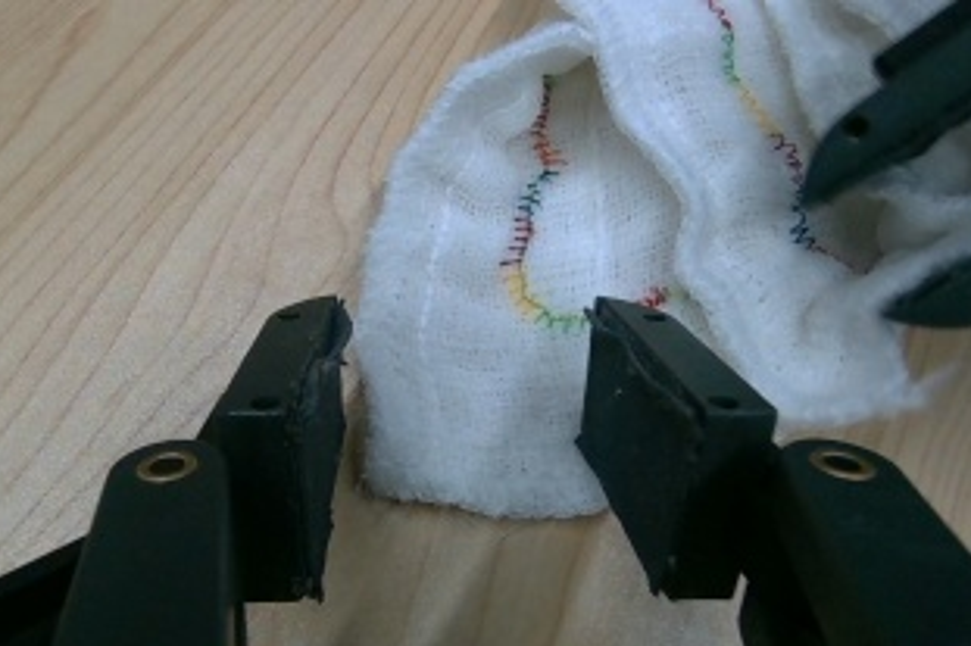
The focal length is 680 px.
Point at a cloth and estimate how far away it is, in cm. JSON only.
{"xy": [597, 170], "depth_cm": 12.5}
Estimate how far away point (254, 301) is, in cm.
11.8
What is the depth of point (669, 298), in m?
0.109
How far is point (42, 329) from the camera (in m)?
0.113
